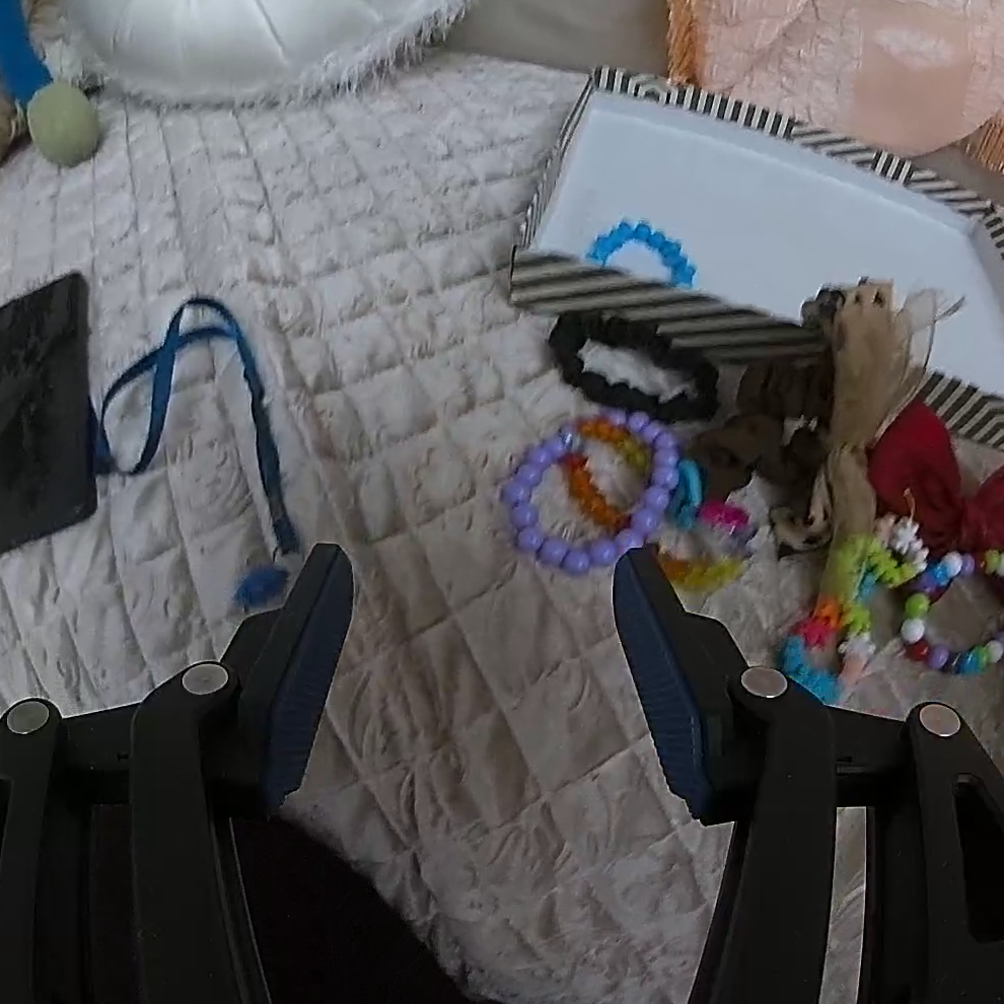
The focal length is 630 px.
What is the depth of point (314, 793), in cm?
17.0
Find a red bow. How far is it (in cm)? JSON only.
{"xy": [913, 467], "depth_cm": 20.8}
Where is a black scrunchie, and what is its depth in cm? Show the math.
Pixel: (575, 330)
Endpoints: (548, 343), (717, 389)
Size in the image = √((717 - 548)² + (389 - 343)²) = 175 px
Actual size ≈ 7.6 cm
Distance = focal length × actual size / size in the image = 630 × 7.6 / 175 = 27.4 cm
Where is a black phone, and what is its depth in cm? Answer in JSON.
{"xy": [28, 421], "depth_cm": 23.4}
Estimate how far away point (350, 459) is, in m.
0.235
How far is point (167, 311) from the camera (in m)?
0.282
